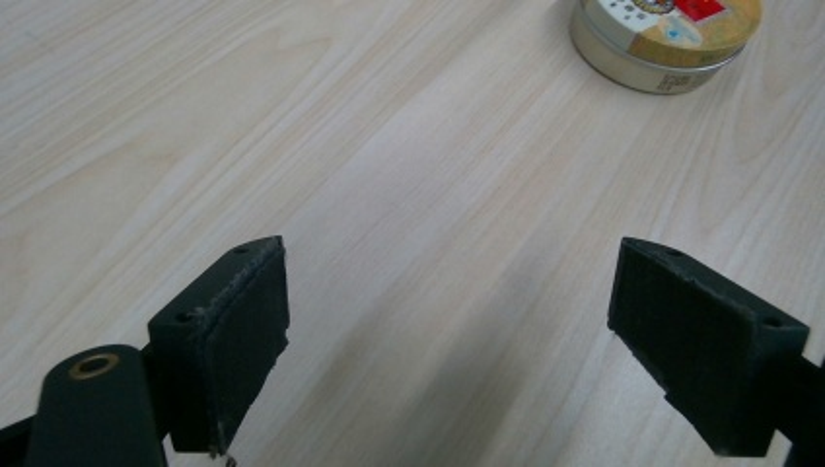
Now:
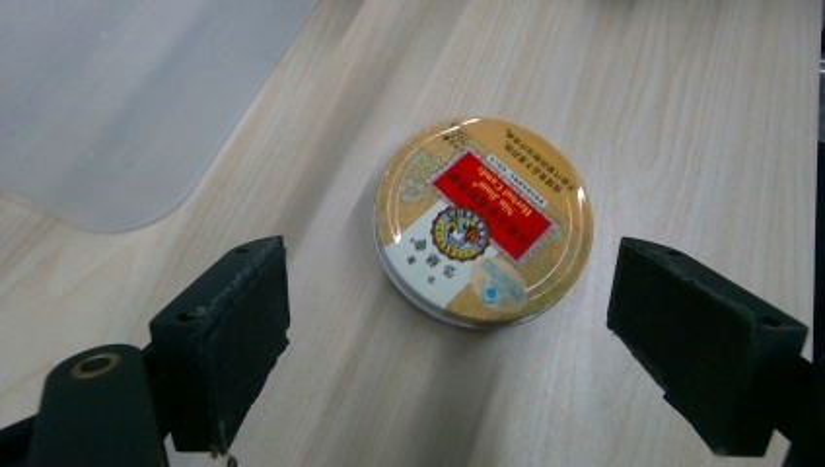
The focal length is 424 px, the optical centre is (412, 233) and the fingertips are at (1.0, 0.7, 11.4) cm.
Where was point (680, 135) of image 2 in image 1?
out of view
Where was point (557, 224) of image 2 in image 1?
[730, 9]
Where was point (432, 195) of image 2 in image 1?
out of view
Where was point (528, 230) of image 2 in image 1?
[705, 8]
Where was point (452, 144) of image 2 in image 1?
out of view
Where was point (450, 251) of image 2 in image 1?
[643, 6]
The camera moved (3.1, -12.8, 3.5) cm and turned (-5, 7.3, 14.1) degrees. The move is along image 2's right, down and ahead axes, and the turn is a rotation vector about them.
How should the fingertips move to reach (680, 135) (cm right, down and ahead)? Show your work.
In image 1: out of view, so can't triangulate
Depth by eye ~ 18.0 cm
Right of the camera = (x - centre x) * depth / focal length = (680 - 412) * 18.0 / 424 = 11.4 cm
Down from the camera = (y - centre y) * depth / focal length = (135 - 233) * 18.0 / 424 = -4.2 cm
From the fingertips = (right, down, depth) - fingertips = (11.4, -4.2, 18.0) - (1.0, 0.7, 11.4) = (10.4, -4.9, 6.6) cm
Would the fingertips close on that exact spot? no
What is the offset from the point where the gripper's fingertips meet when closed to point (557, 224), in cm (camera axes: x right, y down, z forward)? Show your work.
In image 1: (730, 9)
Lens distortion: small
With the camera's turn undone = (730, 9) rotated by (5, -7.3, -14.1) degrees = (603, -86)
Shift in y = -86 - 224 = -310 px
Pixels from centre = -86 - 233 = -319 px
Depth = (focal length * move down - pixels from centre * move ahead) / shift = (424 * (-12.8) - (-319) * 3.5) / (-310) = (-5427.2 - (-1116.5)) / (-310) = -4310.7 / (-310) = 13.9 cm
Right of the camera = (x - centre x) * depth / focal length = (557 - 412) * 13.9 / 424 = 4.8 cm
Down from the camera = (y - centre y) * depth / focal length = (224 - 233) * 13.9 / 424 = -0.3 cm
From the fingertips = (right, down, depth) - fingertips = (4.8, -0.3, 13.9) - (1.0, 0.7, 11.4) = (3.8, -1.0, 2.5) cm
Would the fingertips close on that exact spot? no
